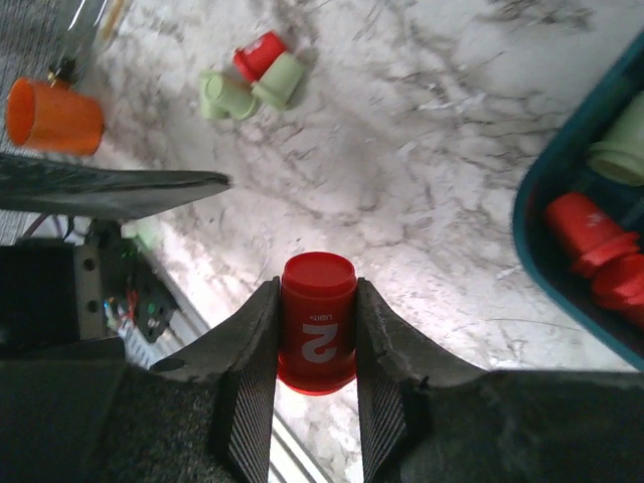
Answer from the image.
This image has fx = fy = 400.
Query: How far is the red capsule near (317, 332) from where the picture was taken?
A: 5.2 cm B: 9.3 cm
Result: B
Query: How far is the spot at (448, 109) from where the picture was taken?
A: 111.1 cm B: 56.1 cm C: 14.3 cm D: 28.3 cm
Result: D
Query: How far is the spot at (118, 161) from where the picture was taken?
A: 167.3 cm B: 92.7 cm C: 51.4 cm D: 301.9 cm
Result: C
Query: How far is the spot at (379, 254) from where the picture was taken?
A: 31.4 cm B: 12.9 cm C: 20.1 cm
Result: A
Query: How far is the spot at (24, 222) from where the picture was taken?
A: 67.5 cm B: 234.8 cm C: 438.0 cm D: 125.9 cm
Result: A
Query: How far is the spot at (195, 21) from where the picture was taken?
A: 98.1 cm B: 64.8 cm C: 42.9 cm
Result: C
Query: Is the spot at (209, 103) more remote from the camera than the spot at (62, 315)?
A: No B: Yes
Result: B
